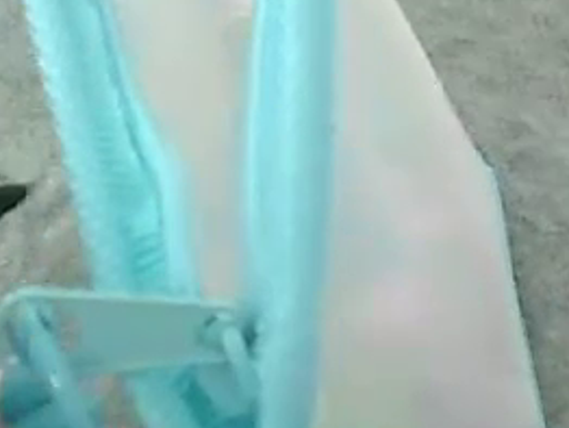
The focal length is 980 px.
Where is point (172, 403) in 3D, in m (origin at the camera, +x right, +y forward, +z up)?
(-0.014, 0.120, -0.023)

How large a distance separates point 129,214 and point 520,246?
22.3cm

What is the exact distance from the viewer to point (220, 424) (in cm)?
12.3

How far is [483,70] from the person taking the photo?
35.8 cm

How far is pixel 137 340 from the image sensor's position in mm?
116

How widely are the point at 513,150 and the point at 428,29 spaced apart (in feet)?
0.186

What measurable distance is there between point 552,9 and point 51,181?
0.196m

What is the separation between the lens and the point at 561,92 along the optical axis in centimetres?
35.7

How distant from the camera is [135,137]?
12.7cm

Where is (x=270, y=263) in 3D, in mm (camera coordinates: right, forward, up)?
(-2, 124, -6)

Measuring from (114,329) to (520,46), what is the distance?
28.2 centimetres

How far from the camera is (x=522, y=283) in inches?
12.52

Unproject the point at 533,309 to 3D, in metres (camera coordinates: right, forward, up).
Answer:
(0.080, 0.314, -0.031)

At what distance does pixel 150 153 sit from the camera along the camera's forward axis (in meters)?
0.126

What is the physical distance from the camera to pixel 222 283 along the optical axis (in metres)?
0.125

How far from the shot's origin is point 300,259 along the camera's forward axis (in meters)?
0.123
